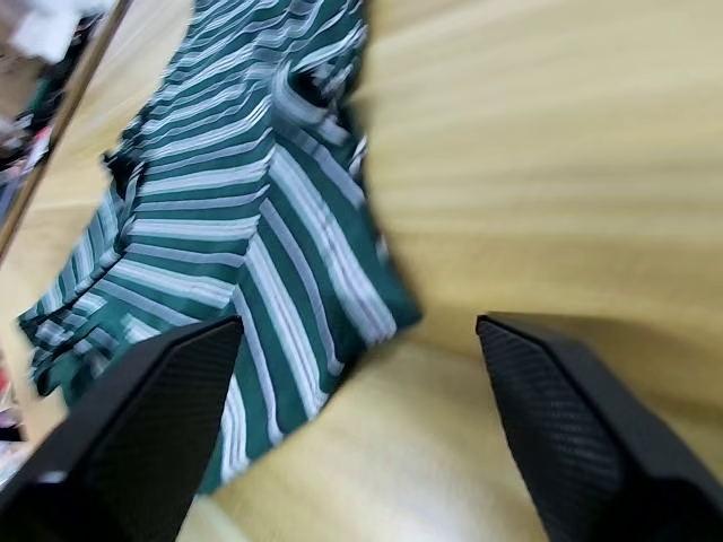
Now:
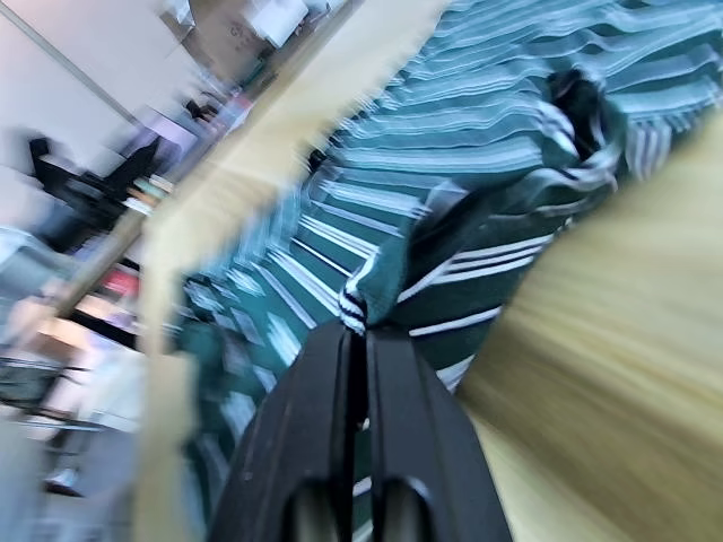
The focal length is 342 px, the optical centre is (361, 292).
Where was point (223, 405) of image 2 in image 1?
hidden
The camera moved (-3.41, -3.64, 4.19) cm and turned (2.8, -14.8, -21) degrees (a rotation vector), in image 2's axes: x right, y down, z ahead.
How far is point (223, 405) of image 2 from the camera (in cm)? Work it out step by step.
Match in image 1: hidden, so can't triangulate
Estimated depth: about 19.1 cm
